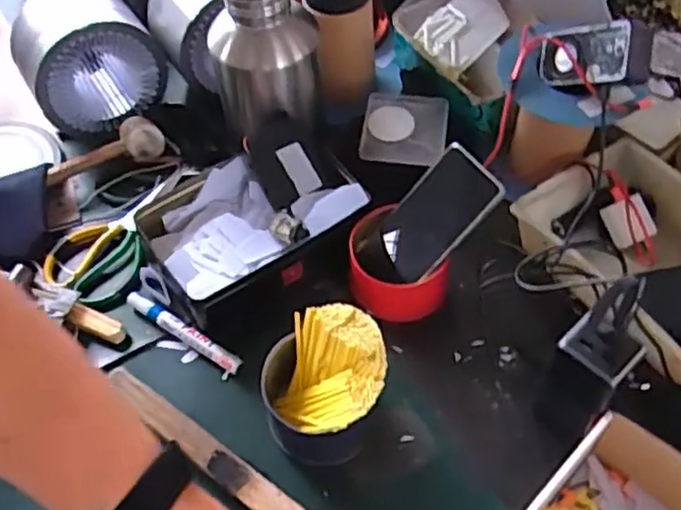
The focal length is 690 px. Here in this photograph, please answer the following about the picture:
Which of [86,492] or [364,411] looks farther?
[364,411]

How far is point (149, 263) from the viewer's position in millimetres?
722

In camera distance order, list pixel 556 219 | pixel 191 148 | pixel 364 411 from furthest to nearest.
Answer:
pixel 191 148, pixel 556 219, pixel 364 411

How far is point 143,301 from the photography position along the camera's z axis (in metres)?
0.70

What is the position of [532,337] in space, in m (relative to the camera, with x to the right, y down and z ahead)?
(0.187, 0.081, 0.669)

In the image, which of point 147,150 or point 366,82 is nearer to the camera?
point 147,150

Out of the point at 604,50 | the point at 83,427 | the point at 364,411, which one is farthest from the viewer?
the point at 604,50

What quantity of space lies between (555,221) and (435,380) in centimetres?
22.6

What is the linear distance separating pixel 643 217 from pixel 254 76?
43.5cm

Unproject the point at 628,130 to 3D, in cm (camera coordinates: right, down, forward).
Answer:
(32.3, -13.9, 76.7)

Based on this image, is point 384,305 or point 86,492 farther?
point 384,305

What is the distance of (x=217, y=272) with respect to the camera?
0.68m

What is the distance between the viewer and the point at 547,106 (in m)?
0.68

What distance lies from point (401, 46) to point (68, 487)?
2.352ft

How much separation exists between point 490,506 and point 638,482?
128 millimetres

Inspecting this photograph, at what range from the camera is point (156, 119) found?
2.754 feet

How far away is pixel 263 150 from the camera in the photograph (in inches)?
28.86

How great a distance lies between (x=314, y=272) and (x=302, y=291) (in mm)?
26

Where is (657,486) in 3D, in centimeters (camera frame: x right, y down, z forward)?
(26.1, 19.1, 56.3)

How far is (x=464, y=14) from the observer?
2.689 feet

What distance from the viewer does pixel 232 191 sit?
2.420ft

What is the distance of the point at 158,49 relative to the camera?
80.1 centimetres

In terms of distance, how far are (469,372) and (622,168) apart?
29.7 centimetres
